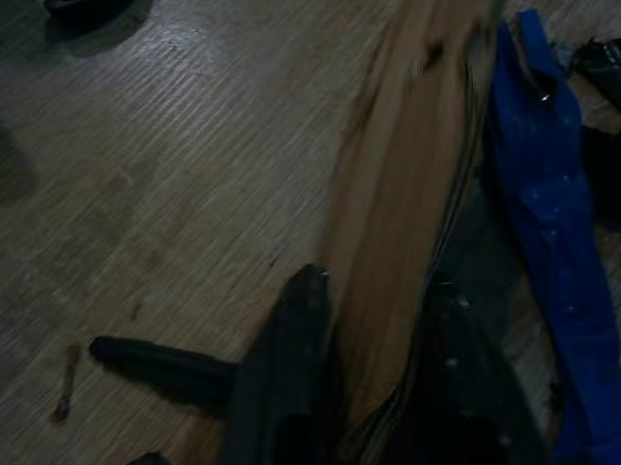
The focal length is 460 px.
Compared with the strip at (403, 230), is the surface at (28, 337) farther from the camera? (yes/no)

yes

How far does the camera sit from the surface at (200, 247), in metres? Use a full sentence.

Relative to the camera, the surface at (200, 247) sits at a depth of 0.121 m.

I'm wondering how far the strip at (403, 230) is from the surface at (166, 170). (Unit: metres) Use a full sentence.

Measured in 3D, the distance from the surface at (166, 170) to the strip at (403, 230) is 0.073 m.

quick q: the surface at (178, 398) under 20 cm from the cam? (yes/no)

yes

